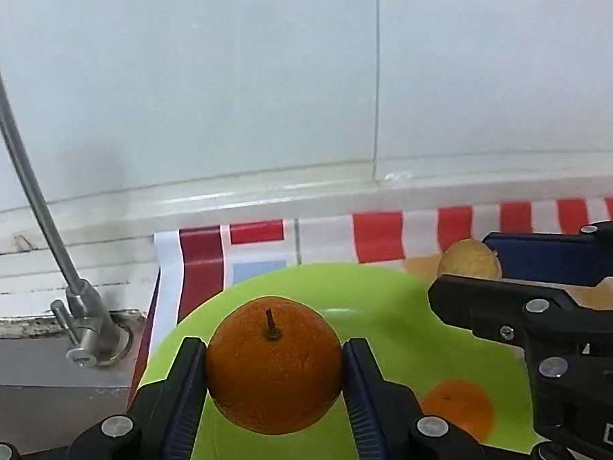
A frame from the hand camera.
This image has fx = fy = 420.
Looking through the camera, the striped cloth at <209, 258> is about 12.7 in away.
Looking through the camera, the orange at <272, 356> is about 3.7 in away.
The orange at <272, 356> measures 1.4 in across.
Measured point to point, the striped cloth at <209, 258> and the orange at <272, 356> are 9.2 in apart.
